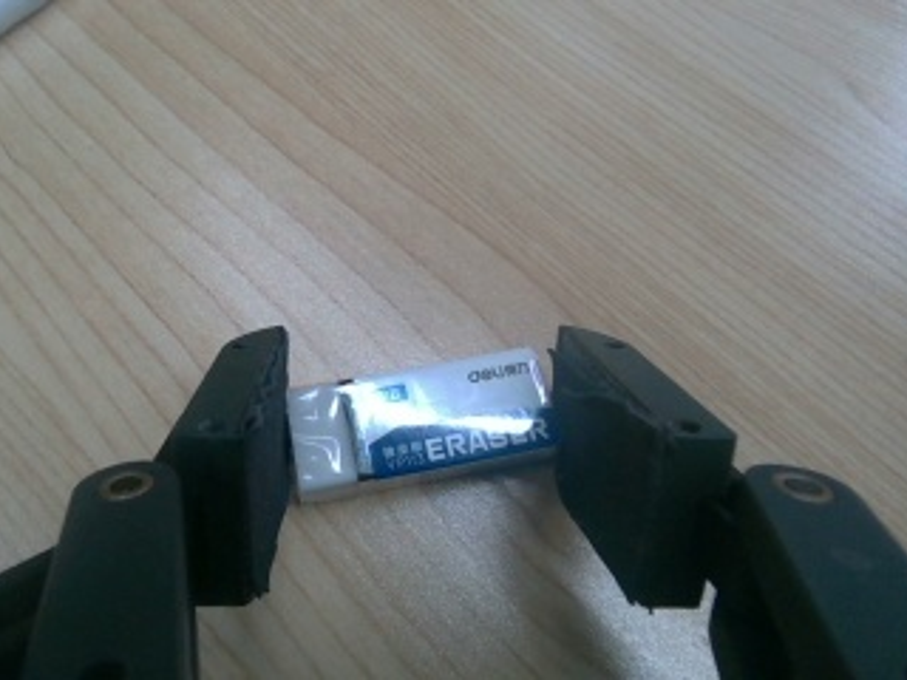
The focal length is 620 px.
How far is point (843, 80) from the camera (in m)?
0.147
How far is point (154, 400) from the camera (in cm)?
11.5
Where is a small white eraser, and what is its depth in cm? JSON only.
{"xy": [420, 432], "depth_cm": 8.5}
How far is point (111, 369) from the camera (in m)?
0.117
